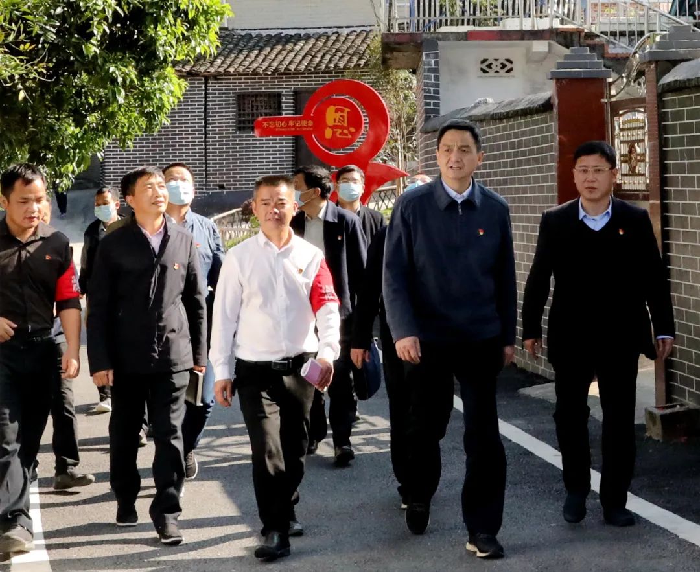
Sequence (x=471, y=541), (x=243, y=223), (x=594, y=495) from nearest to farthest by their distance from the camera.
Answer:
(x=471, y=541) → (x=594, y=495) → (x=243, y=223)

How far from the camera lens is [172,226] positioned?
6.58 meters

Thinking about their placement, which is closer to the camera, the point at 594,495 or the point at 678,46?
the point at 594,495

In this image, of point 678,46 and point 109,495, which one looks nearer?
point 109,495

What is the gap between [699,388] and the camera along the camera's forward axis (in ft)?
27.1

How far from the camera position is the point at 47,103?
1409cm

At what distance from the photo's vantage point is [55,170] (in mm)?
14773

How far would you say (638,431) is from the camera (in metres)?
8.61

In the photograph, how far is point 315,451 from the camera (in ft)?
27.4

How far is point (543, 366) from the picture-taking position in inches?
452

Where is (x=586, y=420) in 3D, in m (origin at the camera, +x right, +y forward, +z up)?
(1.21, 6.28, -0.69)

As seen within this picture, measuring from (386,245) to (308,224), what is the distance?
7.44 feet

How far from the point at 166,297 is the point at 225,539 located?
1289mm

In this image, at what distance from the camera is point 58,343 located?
22.5ft

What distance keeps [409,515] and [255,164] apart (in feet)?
94.7

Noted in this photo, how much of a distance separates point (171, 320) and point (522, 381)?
5585 mm

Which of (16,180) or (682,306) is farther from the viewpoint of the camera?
(682,306)

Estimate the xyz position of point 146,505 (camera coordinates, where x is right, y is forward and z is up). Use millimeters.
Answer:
(-1164, 7027, -1258)

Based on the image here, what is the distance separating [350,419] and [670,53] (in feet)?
11.3

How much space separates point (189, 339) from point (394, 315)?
130cm

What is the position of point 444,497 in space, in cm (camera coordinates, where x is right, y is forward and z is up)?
(53, 691, -119)

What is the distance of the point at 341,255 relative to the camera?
26.7ft

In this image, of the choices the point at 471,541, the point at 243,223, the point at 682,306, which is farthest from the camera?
the point at 243,223
